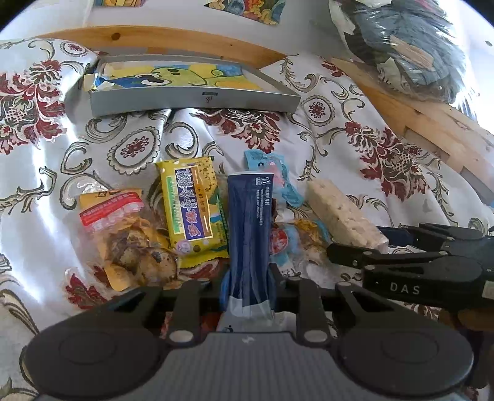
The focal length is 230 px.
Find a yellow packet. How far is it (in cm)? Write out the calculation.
Pixel: (193, 205)
Endpoints: (166, 215), (221, 206)
Size in pixels = sqrt((221 - 166)^2 + (215 - 206)^2) = 56 px
Physical size ≈ 4.9 cm
Depth = focal length * physical size / size in pixels = 230 * 4.9 / 56 = 20.1 cm
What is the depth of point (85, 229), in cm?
15.5
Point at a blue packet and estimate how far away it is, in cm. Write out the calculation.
Pixel: (258, 160)
Endpoints: (254, 149), (302, 203)
Size in pixels = sqrt((302 - 254)^2 + (203 - 149)^2) = 72 px
Physical size ≈ 9.8 cm
Depth = focal length * physical size / size in pixels = 230 * 9.8 / 72 = 31.3 cm
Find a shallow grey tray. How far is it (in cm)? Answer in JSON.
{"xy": [275, 96], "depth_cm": 34.6}
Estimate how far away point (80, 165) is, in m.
0.195
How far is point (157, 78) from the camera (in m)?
0.366
